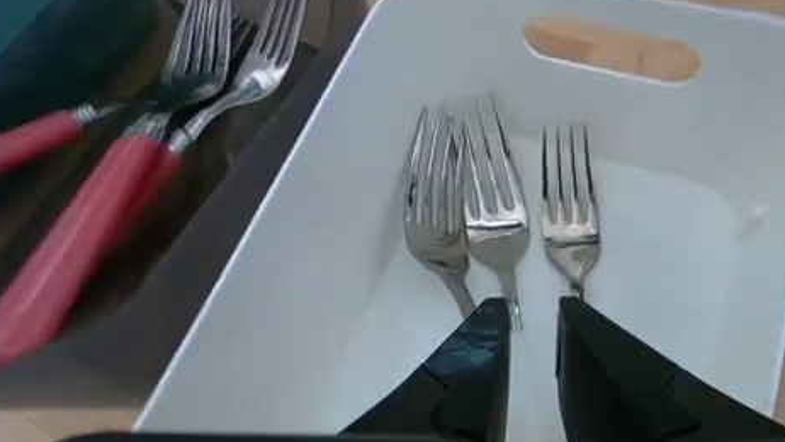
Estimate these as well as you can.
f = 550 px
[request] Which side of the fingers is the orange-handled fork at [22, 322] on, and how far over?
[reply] 153 mm left.
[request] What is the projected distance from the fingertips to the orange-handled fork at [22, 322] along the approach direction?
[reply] Roughly 56 mm.
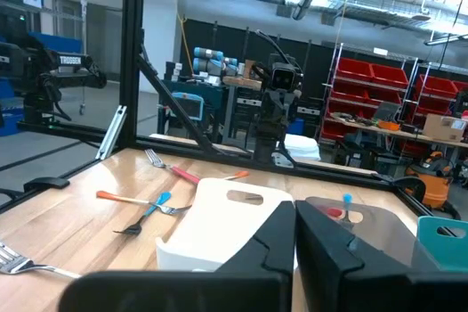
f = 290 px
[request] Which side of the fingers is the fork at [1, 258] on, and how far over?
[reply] 301 mm left.
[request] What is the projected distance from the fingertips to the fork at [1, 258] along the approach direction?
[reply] Roughly 161 mm.
